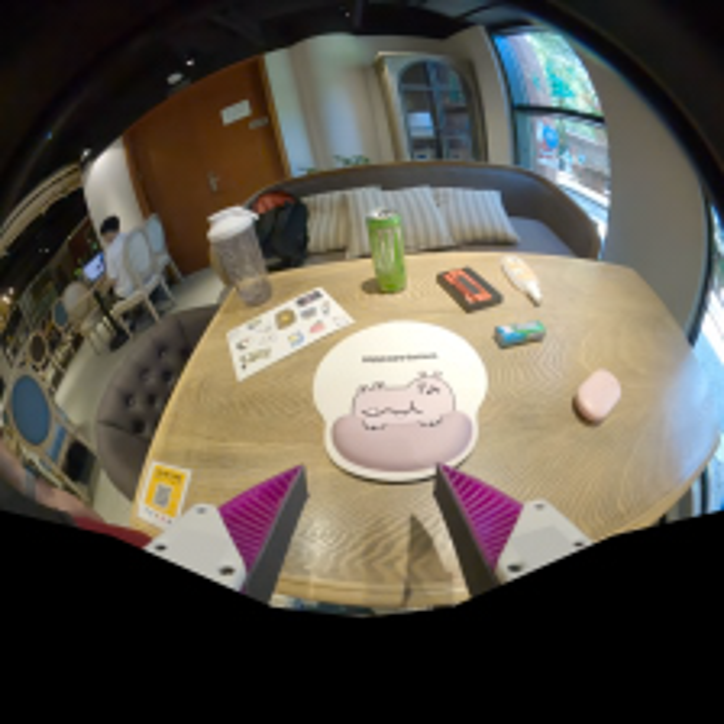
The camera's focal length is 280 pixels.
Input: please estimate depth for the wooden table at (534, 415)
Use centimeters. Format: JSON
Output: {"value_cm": 29.4}
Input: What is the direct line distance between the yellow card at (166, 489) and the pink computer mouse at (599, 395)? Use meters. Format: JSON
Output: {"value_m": 0.600}
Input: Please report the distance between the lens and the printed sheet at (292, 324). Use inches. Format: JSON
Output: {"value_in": 19.5}
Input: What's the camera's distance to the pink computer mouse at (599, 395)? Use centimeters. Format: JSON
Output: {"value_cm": 26.4}
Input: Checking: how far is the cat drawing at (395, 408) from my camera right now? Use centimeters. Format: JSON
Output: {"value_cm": 33.4}
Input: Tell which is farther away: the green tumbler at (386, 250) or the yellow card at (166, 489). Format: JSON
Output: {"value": "green tumbler"}
